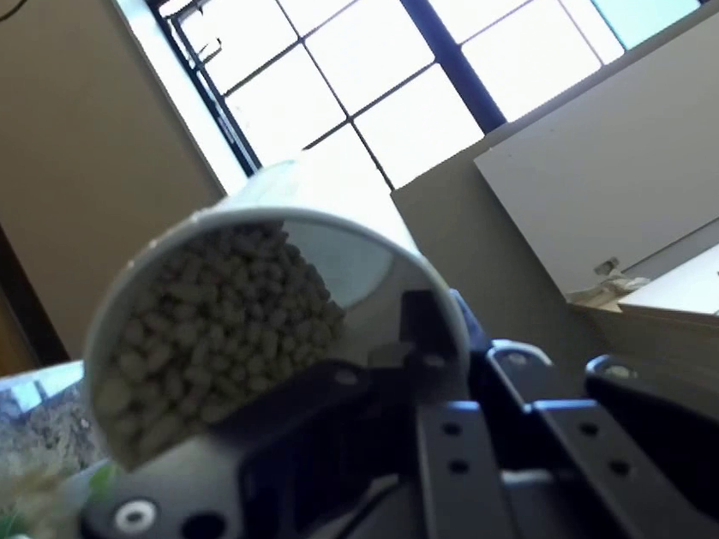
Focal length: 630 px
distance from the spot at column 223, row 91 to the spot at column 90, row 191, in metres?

0.845 metres

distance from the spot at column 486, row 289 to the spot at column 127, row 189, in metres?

1.216 metres

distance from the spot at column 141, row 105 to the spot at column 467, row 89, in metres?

1.258 metres

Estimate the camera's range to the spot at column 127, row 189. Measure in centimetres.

207.0 centimetres

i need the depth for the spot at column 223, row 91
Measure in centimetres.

267.3 centimetres

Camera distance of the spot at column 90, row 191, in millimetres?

2078 millimetres

